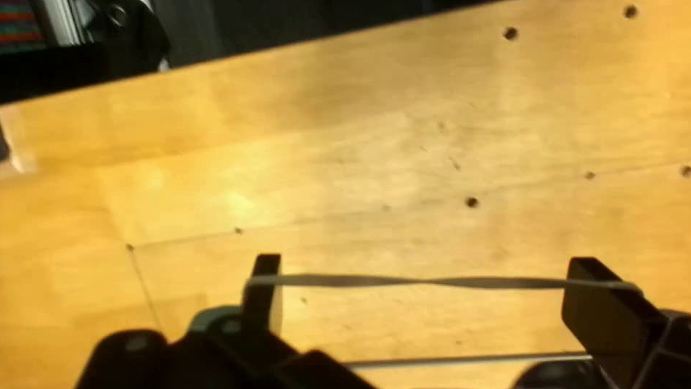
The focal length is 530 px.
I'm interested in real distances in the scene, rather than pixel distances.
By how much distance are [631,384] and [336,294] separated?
354mm

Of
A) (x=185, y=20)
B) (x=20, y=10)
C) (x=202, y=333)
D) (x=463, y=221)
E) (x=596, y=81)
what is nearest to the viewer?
(x=202, y=333)

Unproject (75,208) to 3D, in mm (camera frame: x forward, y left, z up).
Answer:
(481, 249, -13)

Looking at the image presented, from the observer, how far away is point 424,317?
472 millimetres

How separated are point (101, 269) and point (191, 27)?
1.06m

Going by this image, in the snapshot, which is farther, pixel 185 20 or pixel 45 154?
pixel 185 20

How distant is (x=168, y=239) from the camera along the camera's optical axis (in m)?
0.48

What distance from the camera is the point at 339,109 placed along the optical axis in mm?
434

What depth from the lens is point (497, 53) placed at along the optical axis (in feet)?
1.35

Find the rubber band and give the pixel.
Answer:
[352, 281]

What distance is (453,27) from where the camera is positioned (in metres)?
0.41

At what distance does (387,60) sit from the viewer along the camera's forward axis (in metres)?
0.42

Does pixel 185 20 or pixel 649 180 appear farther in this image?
pixel 185 20

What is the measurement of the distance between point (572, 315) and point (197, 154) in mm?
362

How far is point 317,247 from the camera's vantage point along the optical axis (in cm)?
47.2

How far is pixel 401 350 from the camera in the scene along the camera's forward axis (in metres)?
0.48

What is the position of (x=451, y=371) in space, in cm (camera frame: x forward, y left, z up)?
(48.9, -9.7, -16.2)

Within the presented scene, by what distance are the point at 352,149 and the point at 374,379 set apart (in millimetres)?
218
